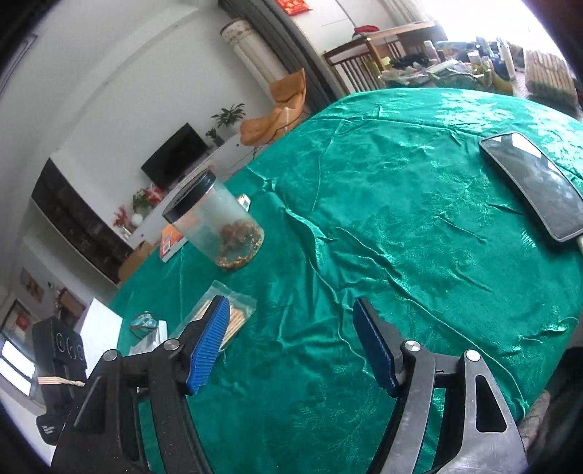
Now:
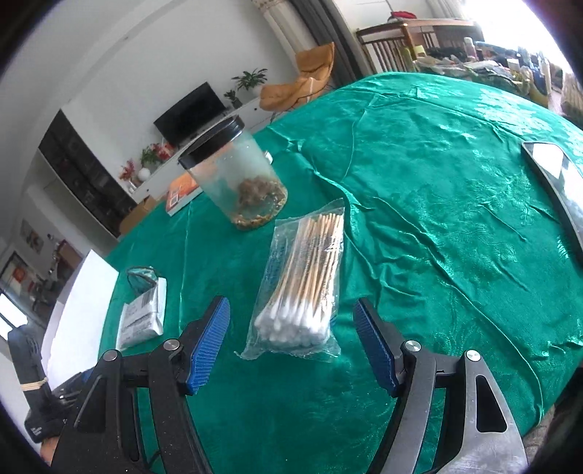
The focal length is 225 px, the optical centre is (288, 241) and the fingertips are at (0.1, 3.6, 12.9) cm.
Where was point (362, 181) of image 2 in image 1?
[327, 213]
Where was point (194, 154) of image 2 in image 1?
[175, 209]
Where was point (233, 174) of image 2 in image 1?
[214, 222]
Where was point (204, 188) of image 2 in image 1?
[189, 238]
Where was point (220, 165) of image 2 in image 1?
[201, 215]
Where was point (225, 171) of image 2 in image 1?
[207, 219]
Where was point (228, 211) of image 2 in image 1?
[213, 256]
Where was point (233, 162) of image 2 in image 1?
[213, 211]
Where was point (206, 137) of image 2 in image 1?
[184, 192]
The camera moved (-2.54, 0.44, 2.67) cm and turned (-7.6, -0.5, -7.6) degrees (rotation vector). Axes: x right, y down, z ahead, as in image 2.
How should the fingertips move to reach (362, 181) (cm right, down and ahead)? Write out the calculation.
In image 1: (327, 213)
Lens distortion: too large to triangulate
Depth by eye ≈ 22.7 cm
Right of the camera ≈ 8.0 cm
Down from the camera ≈ -6.4 cm
Offset = (right, down, depth) - fingertips = (8.0, -6.4, 22.7) - (0.1, 3.6, 12.9) = (7.9, -10.0, 9.8) cm
Between the fingers? no
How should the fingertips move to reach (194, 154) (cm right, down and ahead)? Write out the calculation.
In image 1: (175, 209)
Lens distortion: too large to triangulate
Depth by eye ≈ 19.6 cm
Right of the camera ≈ -9.2 cm
Down from the camera ≈ -8.6 cm
Offset = (right, down, depth) - fingertips = (-9.2, -8.6, 19.6) - (0.1, 3.6, 12.9) = (-9.3, -12.2, 6.7) cm
Between the fingers? no
